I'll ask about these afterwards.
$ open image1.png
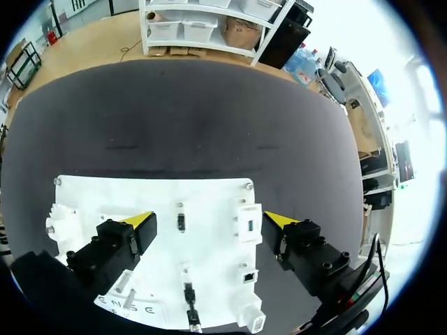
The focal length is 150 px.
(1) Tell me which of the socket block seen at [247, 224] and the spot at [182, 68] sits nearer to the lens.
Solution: It looks like the socket block seen at [247, 224] is nearer.
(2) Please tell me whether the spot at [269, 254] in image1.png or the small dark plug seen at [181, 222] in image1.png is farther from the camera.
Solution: The spot at [269, 254] in image1.png is deeper.
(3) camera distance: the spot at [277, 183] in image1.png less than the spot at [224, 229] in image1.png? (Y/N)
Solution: N.
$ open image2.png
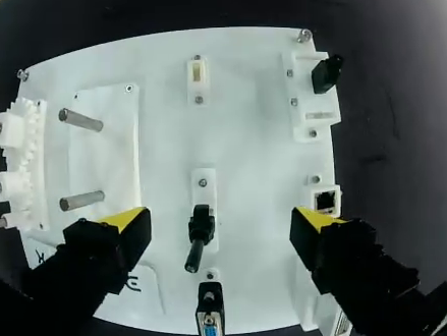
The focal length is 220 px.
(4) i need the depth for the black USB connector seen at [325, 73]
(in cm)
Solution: The depth is 9.9 centimetres.
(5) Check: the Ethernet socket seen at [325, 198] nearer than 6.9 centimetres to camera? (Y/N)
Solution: N.
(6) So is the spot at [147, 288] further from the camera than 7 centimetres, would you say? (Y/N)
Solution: Y.
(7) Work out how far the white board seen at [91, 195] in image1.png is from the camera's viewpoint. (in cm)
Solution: About 13.6 centimetres.
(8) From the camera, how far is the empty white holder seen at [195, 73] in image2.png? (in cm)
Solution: Looks like 12.9 centimetres.
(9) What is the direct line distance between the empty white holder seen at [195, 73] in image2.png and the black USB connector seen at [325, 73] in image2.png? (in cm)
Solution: 8.0 centimetres
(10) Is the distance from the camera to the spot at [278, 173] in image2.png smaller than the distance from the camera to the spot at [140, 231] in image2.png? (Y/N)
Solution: N.
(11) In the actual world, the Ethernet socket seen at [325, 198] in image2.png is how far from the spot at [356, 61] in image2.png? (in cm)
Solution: The distance is about 12.7 centimetres.
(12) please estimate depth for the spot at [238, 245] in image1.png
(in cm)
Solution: Depth: 16.5 centimetres.
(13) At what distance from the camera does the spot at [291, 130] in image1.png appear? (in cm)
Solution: Close to 24.0 centimetres.
